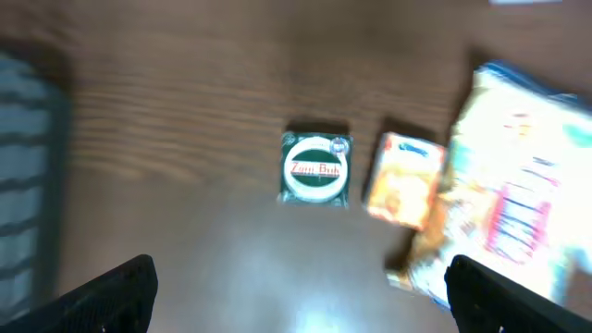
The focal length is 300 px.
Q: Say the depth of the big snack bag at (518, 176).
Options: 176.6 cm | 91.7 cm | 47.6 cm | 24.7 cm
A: 24.7 cm
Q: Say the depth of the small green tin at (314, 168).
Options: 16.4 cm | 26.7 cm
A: 26.7 cm
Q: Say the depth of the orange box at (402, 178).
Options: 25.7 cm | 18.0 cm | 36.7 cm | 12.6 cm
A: 25.7 cm
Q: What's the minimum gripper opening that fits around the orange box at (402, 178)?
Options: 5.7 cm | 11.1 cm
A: 5.7 cm
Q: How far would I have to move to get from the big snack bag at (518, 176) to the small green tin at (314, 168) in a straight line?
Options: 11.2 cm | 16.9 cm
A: 16.9 cm
